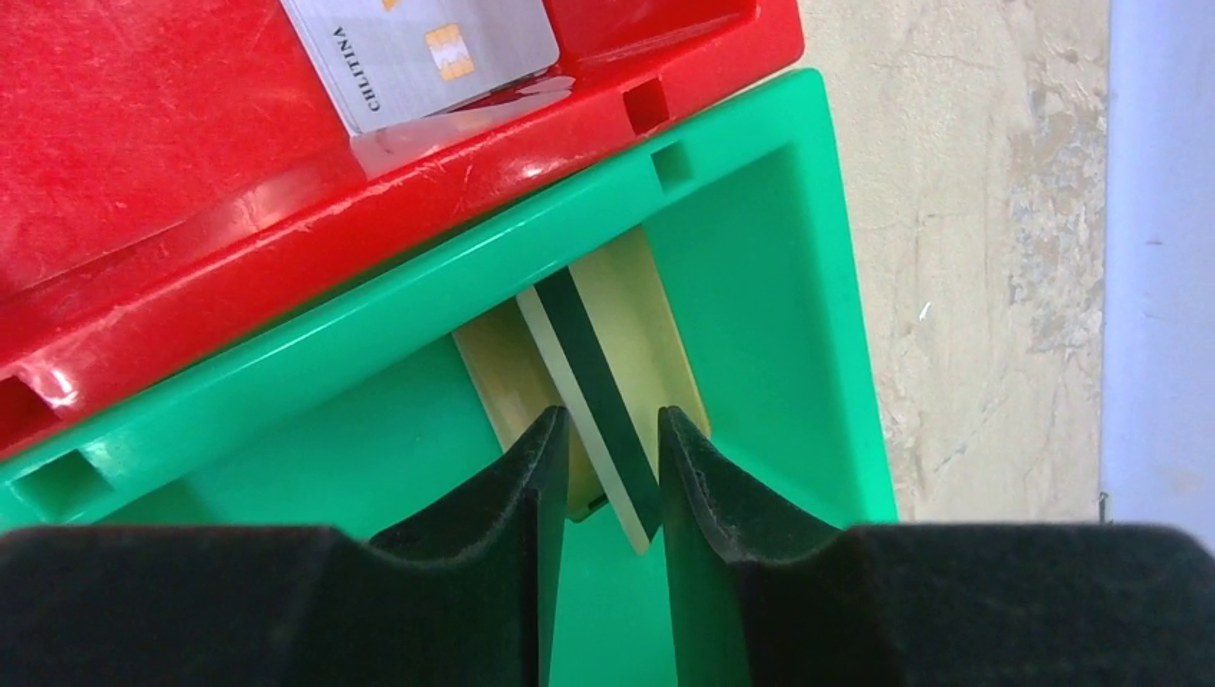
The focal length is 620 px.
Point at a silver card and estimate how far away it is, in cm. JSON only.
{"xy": [423, 49], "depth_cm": 14.0}
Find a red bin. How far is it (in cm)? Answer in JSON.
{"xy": [171, 172], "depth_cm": 12.6}
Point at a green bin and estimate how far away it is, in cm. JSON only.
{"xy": [775, 288], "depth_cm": 13.3}
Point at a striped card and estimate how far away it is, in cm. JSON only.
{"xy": [609, 379], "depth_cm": 16.6}
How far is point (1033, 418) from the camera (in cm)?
34.3
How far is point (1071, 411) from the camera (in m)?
0.362
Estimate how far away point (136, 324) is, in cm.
7.1
